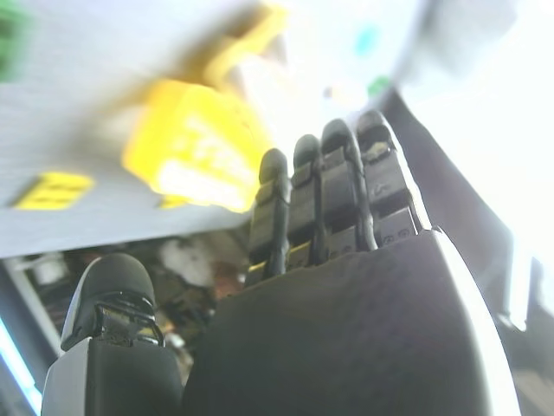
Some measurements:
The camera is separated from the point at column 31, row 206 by 24.3 centimetres.
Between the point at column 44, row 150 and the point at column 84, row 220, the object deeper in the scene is the point at column 84, row 220.
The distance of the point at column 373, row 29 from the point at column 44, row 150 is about 38.9 centimetres.
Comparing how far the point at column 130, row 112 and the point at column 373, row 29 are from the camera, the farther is the point at column 373, row 29.
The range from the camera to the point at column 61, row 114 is 19.9 centimetres.
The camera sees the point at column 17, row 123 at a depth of 18.3 centimetres.
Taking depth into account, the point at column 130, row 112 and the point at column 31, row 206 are 12.0 centimetres apart.
